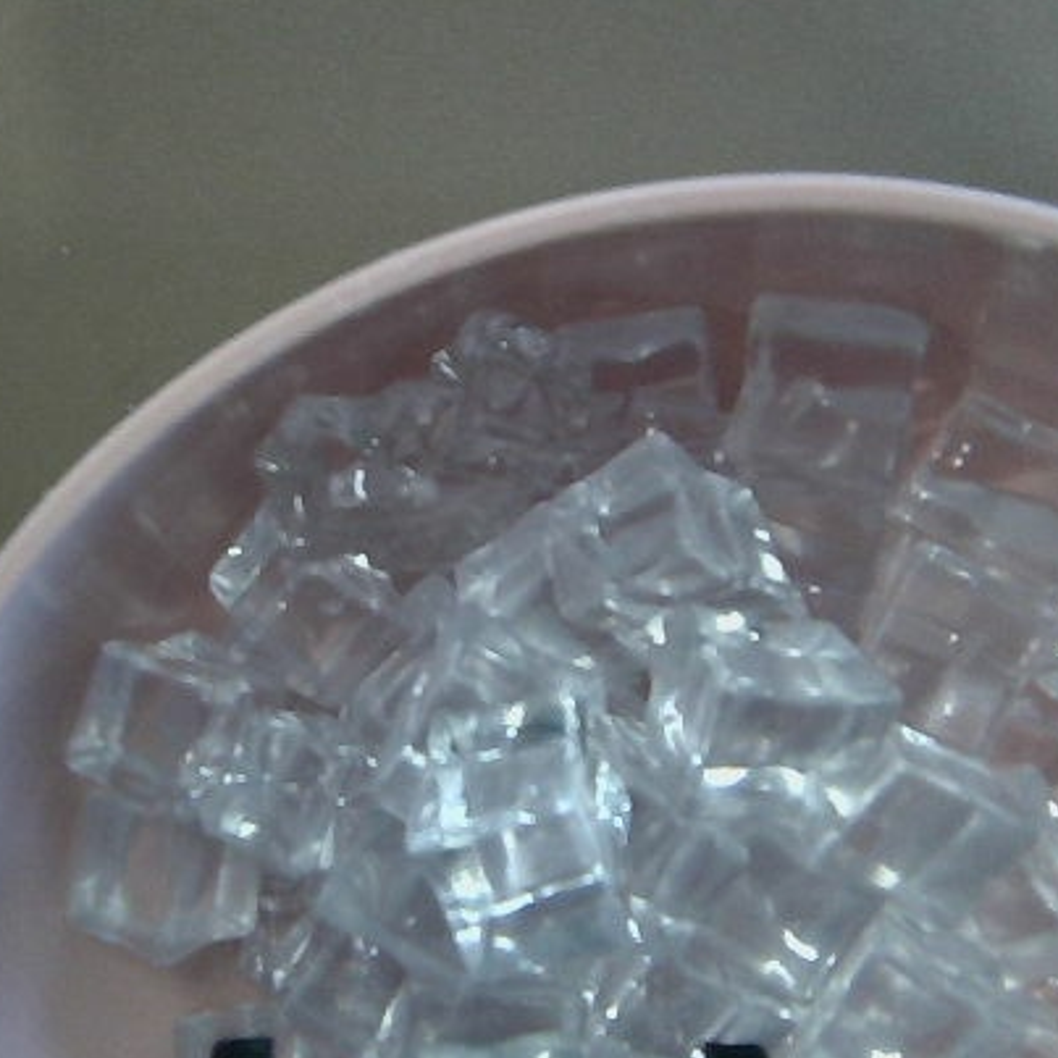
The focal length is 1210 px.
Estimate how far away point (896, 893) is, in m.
0.165
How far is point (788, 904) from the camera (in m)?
0.165
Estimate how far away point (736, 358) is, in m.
0.170
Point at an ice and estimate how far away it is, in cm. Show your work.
Position in the image: (161, 888)
Opposite edges: (77, 849), (248, 930)
Apparent span = √((248 − 77)² + (930 − 849)²) = 189 px
Physical span ≈ 2.9 cm
Depth = focal length × physical span ÷ apparent span = 1210 × 2.9 ÷ 189 = 18.6 cm
